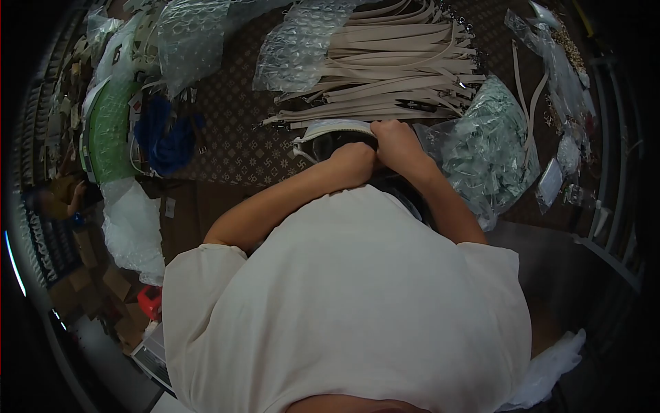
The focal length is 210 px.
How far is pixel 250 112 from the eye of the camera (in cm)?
50.8

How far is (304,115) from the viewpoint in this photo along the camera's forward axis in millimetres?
484

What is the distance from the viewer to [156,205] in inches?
27.06

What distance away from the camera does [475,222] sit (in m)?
0.292

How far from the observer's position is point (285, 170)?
535 millimetres

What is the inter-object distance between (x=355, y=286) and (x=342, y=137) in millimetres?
287

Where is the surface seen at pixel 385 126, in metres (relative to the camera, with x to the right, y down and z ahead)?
(0.085, -0.121, 0.294)

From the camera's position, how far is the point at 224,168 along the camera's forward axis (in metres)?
0.559

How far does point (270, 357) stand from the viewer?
0.414 feet

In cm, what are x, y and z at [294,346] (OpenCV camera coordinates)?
(-2.6, 10.3, 13.1)

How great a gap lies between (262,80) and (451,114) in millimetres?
467

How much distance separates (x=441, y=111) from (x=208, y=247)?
54.7 centimetres

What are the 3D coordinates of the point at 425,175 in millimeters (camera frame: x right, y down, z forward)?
(137, -45, 276)

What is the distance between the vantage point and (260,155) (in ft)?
1.754

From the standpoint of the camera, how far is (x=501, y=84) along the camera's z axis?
0.331 m

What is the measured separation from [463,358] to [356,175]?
0.888 feet
